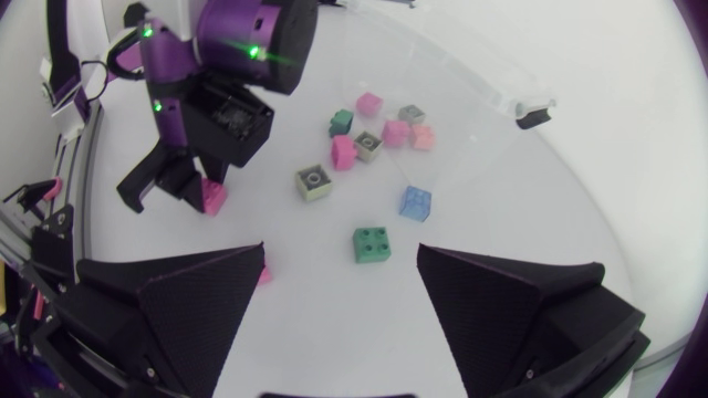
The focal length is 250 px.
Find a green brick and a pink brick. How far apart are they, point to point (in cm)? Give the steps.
Green brick: pixel (372, 249), depth ≈ 23.3 cm
Pink brick: pixel (343, 144), depth ≈ 29.8 cm
Difference in the image plane ≈ 11.3 cm
Depth difference = 29.8 - 23.3 = 6.5 cm
Total distance = √(difference in the image plane² + depth difference²) = √(11.3² + 6.5²) = 13.0 cm
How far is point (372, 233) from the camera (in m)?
0.25
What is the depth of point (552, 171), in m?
0.41
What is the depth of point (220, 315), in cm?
6.5
